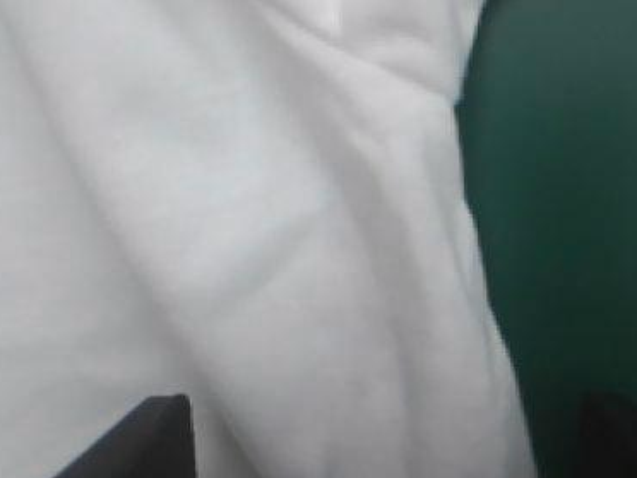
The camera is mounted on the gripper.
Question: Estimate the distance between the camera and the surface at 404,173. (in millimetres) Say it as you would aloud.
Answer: one hundred twenty-nine millimetres

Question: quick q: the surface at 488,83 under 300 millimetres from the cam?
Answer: yes

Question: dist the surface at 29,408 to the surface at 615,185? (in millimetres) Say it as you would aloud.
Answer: one hundred ten millimetres

